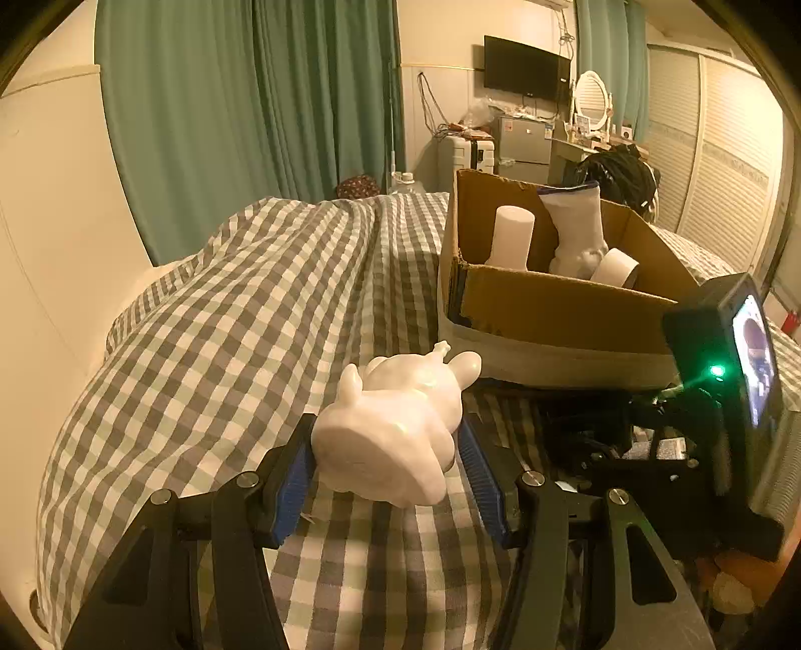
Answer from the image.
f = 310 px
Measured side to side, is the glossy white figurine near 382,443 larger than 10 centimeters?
no
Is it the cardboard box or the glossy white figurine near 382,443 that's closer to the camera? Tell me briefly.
Should be the glossy white figurine.
